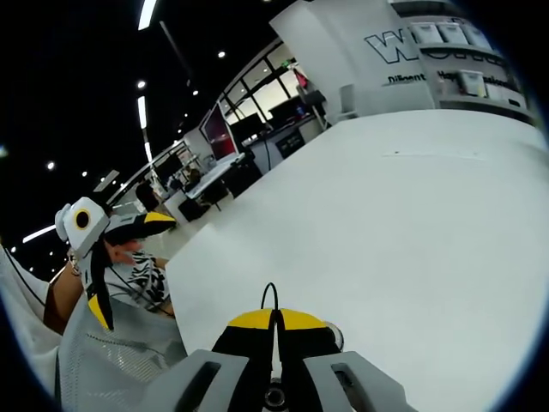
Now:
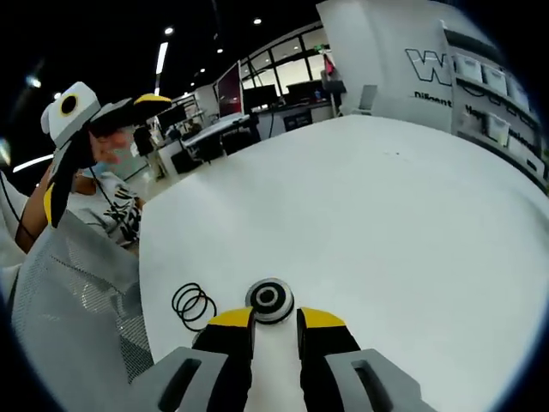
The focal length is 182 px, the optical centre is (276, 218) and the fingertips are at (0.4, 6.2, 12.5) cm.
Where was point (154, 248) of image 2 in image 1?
[187, 300]
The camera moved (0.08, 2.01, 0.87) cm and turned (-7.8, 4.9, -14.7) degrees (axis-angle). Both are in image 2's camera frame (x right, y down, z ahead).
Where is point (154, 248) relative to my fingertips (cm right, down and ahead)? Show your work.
In image 1: (187, 300)
Lens distortion: too large to triangulate
Estimated depth ≈ 26.9 cm
Right of the camera ≈ -21.8 cm
Down from the camera ≈ 5.3 cm
Offset = (right, down, depth) - fingertips = (-21.8, 5.3, 26.9) - (0.4, 6.2, 12.5) = (-22.2, -0.9, 14.4) cm
Would closing now pinch that exact spot? no
